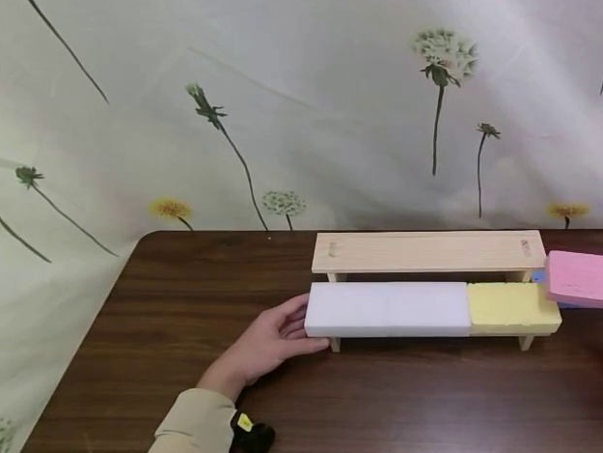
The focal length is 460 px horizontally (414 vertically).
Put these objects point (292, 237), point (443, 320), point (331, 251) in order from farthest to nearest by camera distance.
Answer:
point (292, 237) → point (331, 251) → point (443, 320)

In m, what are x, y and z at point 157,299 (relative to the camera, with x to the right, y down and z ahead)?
(-0.207, 0.119, 0.733)

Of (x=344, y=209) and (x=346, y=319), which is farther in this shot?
(x=344, y=209)

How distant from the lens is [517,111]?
49.2 cm

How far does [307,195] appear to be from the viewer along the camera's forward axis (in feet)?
2.343

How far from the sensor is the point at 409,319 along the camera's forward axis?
550 mm

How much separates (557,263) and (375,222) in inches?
12.26

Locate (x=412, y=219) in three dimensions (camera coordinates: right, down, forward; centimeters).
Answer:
(17.9, -1.2, 73.7)

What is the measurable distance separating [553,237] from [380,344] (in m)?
0.404

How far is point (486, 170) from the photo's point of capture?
608 millimetres

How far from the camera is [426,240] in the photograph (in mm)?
592

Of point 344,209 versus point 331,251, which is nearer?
point 331,251

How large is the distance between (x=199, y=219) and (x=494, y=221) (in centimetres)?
48.0

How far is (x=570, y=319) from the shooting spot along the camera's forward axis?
587 mm

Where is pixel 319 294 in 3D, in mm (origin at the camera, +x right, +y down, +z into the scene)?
(23, 93, 583)

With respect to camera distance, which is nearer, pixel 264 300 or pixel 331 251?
pixel 331 251

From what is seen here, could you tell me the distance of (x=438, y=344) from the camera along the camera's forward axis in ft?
1.931

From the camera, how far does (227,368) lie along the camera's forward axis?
55.8 cm

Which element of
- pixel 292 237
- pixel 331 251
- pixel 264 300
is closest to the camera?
pixel 331 251

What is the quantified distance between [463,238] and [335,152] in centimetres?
21.5

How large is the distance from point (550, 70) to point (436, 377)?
42.5cm

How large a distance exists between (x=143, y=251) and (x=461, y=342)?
20.78 inches

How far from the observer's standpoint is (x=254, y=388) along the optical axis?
59.7 cm
